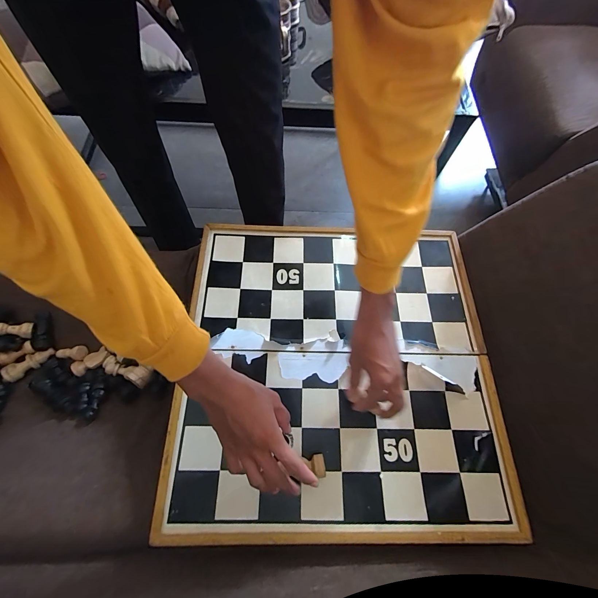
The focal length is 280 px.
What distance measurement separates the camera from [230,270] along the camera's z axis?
51.6 cm

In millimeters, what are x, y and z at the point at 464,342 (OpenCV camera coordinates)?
(282, 75, 475)

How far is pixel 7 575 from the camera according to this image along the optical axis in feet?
1.159

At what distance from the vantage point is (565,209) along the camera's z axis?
15.88 inches

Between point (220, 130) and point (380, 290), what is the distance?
514mm

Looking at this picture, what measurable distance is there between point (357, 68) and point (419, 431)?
0.454m

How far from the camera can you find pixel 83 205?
210mm

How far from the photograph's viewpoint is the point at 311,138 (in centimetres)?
125.8

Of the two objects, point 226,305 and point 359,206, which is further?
point 226,305

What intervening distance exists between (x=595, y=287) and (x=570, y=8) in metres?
1.549

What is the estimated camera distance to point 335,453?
40.2 centimetres

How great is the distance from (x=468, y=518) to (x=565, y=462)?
0.467ft

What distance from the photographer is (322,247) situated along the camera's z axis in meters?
0.540

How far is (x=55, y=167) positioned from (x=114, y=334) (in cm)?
13.6

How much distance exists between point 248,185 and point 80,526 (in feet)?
2.164

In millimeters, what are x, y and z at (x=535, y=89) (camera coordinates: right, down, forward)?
(709, -629, 836)

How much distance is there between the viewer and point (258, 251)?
1.756ft

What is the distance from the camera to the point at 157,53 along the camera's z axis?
0.570 m

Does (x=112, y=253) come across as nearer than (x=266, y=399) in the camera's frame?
Yes

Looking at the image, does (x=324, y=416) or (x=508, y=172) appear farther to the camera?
(x=508, y=172)

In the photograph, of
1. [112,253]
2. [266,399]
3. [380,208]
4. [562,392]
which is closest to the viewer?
[112,253]

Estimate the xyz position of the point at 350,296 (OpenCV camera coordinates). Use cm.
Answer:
(9.1, -0.4, 48.7)

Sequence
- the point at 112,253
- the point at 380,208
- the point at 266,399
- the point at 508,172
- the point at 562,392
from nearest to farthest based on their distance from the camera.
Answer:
the point at 112,253, the point at 380,208, the point at 266,399, the point at 562,392, the point at 508,172
